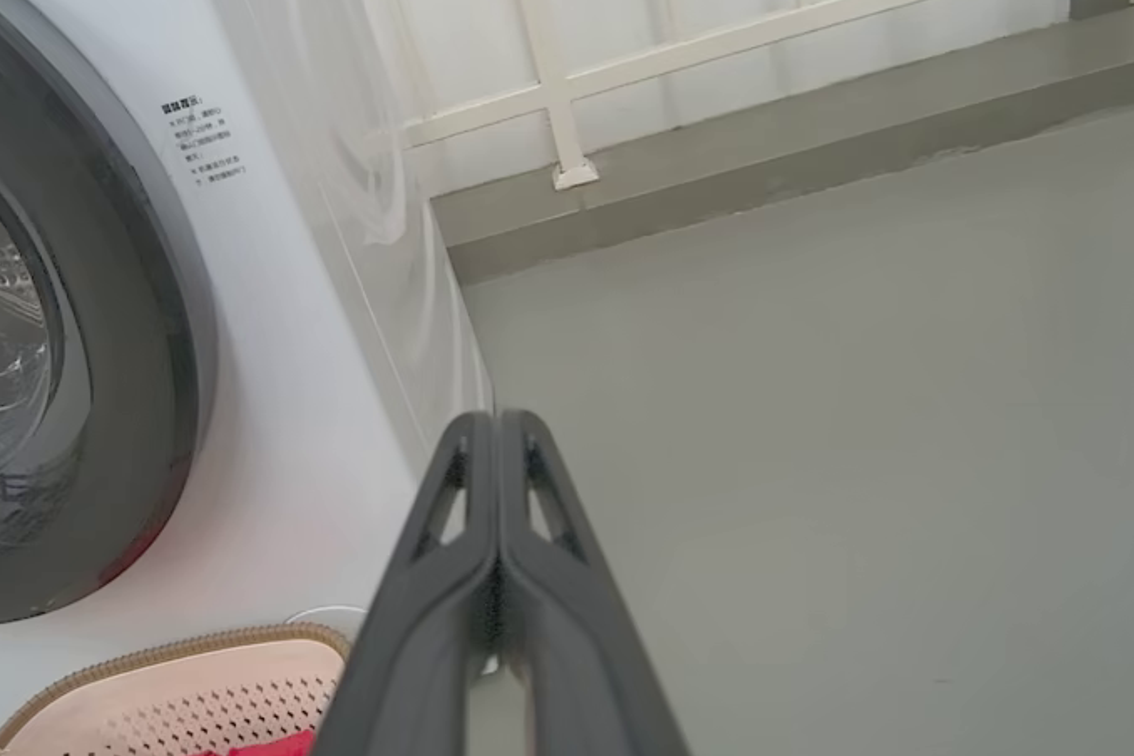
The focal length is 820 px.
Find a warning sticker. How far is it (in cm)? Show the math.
Pixel: (198, 121)
Edges: (187, 97), (223, 182)
Apparent span = √((223 - 187)² + (182 - 97)²) = 92 px
Real span ≈ 4.6 cm
Distance = focal length × real span / apparent span = 820 × 4.6 / 92 = 41.0 cm
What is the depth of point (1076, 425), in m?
0.65
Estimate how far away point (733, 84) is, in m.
1.29
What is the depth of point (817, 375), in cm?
82.0
